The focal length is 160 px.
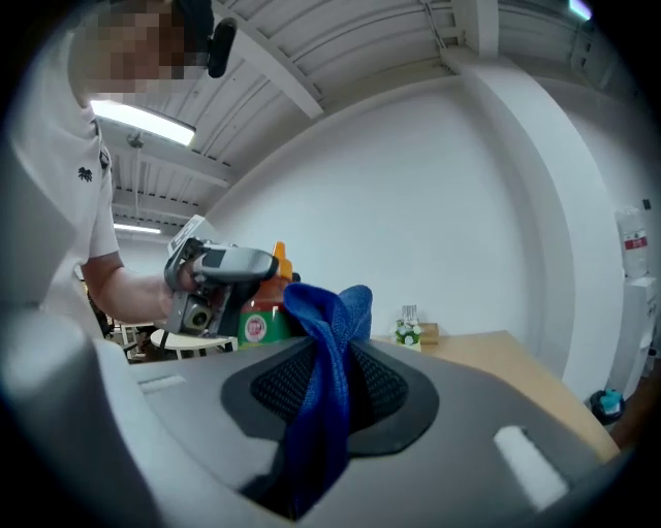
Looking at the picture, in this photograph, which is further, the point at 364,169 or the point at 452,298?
the point at 364,169

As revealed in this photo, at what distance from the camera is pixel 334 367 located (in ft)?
0.295

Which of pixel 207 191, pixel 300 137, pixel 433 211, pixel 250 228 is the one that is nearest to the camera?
pixel 433 211

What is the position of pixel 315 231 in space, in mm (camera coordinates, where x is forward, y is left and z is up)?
(1221, 132, 239)

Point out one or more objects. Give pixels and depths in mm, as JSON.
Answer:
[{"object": "bottle", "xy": [264, 315], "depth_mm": 97}, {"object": "cloth", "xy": [325, 376], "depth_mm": 94}]

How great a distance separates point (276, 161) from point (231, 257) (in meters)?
1.943

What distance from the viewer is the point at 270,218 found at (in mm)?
1530

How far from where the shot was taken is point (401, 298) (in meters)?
0.877

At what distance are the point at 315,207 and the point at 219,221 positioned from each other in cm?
206.6

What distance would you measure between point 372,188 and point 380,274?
1.948 ft

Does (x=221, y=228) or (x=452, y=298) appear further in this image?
(x=221, y=228)

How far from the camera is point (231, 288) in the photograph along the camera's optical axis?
171 mm

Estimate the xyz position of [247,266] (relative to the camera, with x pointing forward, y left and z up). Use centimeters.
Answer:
(11.7, 6.8, -0.4)

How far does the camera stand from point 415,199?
0.858 metres

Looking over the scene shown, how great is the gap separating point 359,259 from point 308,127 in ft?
4.466

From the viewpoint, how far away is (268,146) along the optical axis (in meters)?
1.555

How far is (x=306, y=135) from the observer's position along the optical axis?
1299 mm

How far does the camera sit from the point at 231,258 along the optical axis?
121 mm
